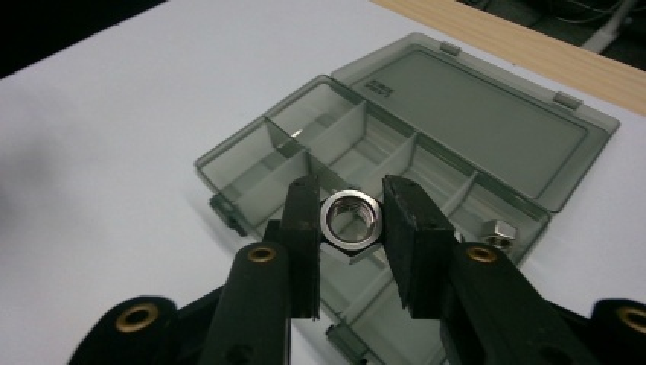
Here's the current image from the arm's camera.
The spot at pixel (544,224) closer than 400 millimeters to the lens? yes
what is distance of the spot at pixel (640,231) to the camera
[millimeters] 224
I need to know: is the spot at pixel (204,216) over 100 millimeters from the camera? yes
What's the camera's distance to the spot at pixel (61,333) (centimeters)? 21.6
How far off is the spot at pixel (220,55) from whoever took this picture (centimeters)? 37.2
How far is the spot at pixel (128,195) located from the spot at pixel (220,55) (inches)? 7.4
